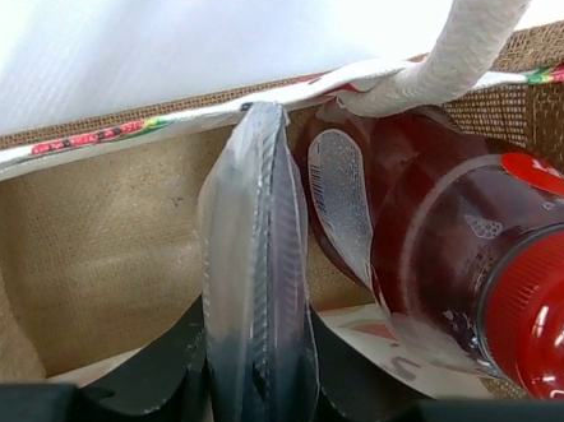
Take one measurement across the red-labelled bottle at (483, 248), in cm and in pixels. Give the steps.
Physical size ≈ 4.9 cm
Edges: (430, 360), (528, 154)
Apparent size = √((528 - 430)² + (360 - 154)²) = 228 px
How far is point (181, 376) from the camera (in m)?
0.084
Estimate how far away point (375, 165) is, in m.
0.128
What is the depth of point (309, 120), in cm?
21.4
